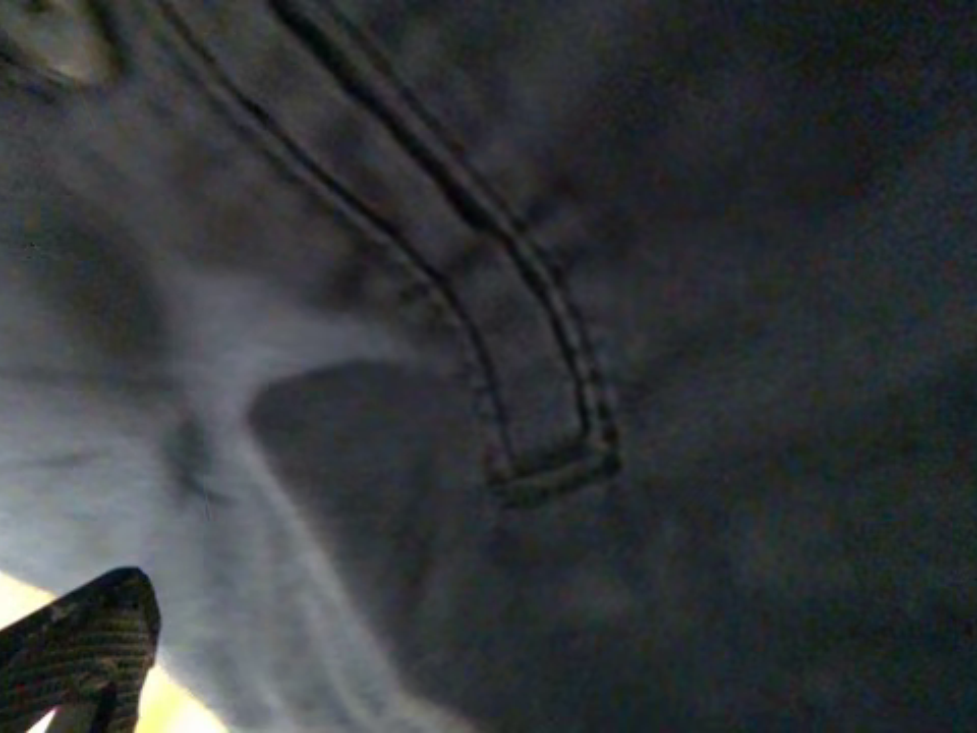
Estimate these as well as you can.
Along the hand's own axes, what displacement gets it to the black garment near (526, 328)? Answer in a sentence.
The three-part move needed to put the fingertips on the black garment is 1.1 centimeters to the right, 2.9 centimeters up and 3.3 centimeters forward.
